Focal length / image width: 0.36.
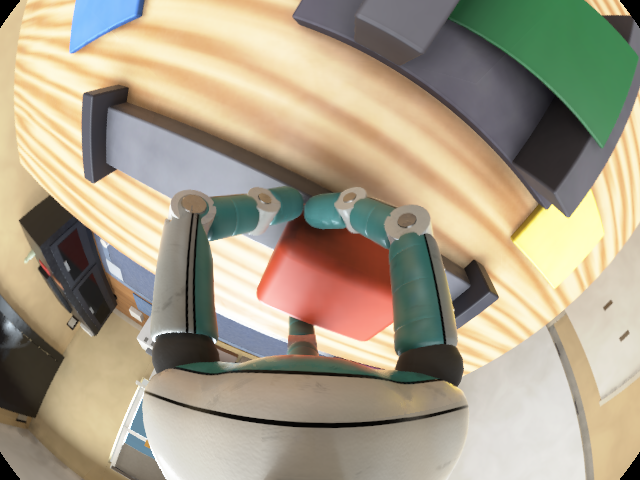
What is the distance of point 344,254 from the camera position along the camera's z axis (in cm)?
12.4

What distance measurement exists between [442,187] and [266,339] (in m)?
2.082

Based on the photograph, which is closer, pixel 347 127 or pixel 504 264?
pixel 347 127

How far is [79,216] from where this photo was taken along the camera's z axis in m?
0.242

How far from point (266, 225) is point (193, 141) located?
0.318 feet

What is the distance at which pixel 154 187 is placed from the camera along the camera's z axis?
16.3cm

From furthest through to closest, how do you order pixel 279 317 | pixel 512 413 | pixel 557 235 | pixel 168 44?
1. pixel 512 413
2. pixel 279 317
3. pixel 557 235
4. pixel 168 44

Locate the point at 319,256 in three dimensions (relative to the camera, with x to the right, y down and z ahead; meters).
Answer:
(0.000, 0.008, 0.115)

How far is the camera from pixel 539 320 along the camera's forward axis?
0.244m

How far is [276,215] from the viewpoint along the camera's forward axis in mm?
105

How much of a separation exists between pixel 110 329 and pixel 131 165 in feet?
12.803

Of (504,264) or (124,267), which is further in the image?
(124,267)

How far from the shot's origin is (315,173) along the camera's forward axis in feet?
0.552

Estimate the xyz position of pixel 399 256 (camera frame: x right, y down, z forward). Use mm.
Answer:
(25, 5, 71)

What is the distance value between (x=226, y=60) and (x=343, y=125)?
3.92 inches

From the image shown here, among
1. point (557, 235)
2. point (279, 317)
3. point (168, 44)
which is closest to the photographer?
point (168, 44)

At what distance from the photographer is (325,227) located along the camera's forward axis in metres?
0.119

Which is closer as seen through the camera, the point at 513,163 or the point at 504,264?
the point at 513,163

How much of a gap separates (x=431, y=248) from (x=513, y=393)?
2.716 meters

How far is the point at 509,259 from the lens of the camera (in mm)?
187

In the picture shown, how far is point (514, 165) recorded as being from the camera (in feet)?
0.375

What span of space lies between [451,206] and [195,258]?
18.1 centimetres

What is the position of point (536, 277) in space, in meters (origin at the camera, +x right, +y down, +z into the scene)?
(0.268, 0.047, 0.195)
